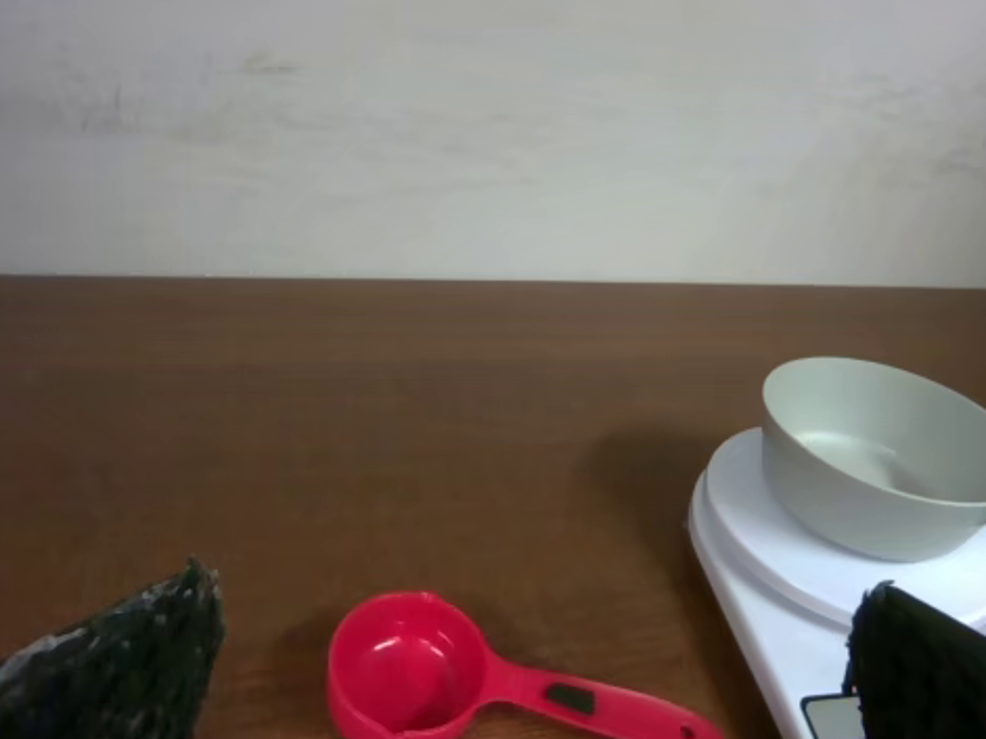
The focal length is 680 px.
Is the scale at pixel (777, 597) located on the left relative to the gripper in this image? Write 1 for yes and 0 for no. 0
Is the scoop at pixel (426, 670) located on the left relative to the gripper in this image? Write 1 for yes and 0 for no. 1
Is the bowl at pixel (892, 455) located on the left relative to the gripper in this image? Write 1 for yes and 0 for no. 0
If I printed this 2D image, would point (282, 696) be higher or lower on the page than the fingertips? lower
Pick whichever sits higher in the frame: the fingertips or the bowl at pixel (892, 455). the bowl at pixel (892, 455)
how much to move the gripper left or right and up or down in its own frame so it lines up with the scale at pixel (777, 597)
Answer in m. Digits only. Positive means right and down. [0.102, 0.146]
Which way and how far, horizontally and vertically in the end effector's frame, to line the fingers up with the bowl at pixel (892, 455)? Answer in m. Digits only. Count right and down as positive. [0.188, 0.128]
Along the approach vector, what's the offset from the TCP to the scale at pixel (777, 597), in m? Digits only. 0.155
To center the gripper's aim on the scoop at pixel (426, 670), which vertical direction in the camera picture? down
